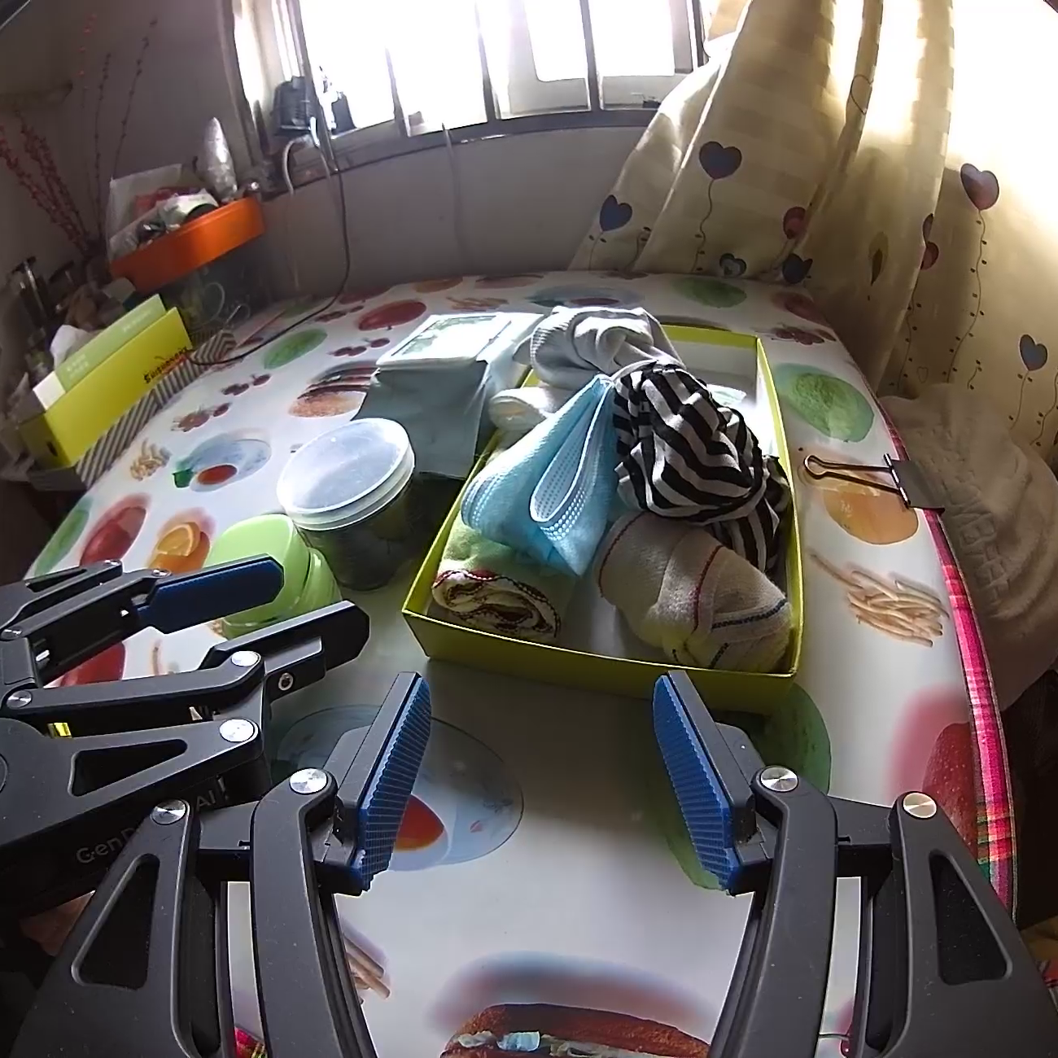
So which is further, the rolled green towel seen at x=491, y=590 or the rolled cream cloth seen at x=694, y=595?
the rolled green towel

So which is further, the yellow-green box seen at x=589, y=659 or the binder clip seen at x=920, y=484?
the binder clip

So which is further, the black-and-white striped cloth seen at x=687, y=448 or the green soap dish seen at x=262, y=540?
the green soap dish

